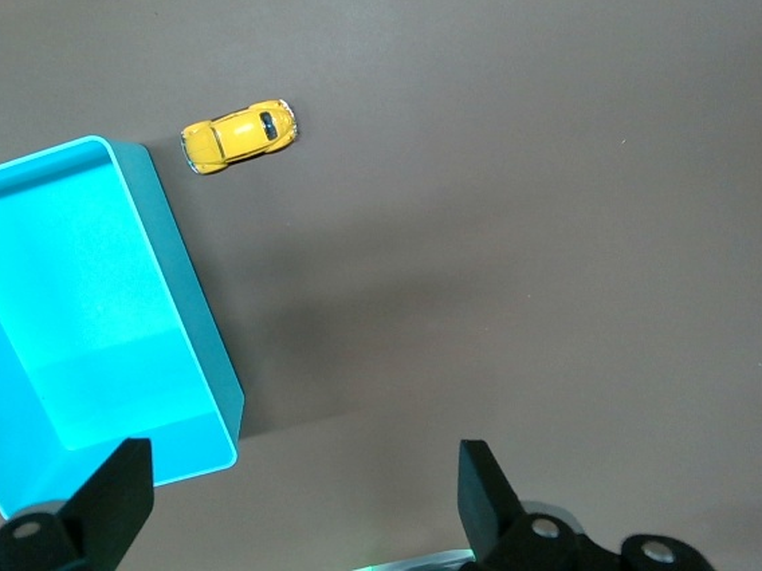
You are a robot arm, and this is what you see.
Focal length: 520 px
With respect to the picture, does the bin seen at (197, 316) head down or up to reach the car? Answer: Up
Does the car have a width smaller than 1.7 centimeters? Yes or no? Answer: No
